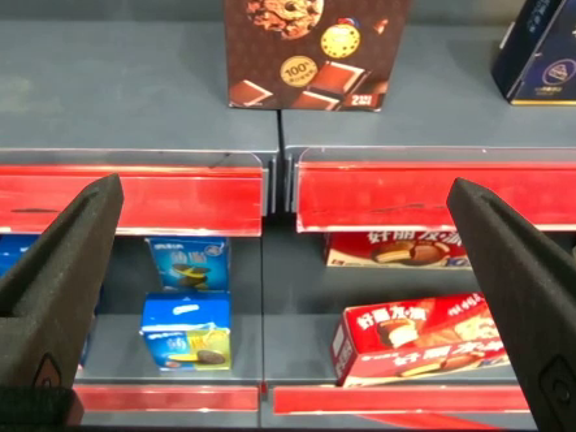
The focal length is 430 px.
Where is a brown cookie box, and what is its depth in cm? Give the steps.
Position in the image: (314, 34)
Edges: (225, 40), (399, 40)
Span in the image = 399 - 225 = 174 px
Actual span ≈ 8.4 cm
Depth = focal length · actual span / span in the image = 430 · 8.4 / 174 = 20.8 cm
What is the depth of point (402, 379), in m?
0.502
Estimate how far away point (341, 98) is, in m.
0.230
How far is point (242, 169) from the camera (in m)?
0.217
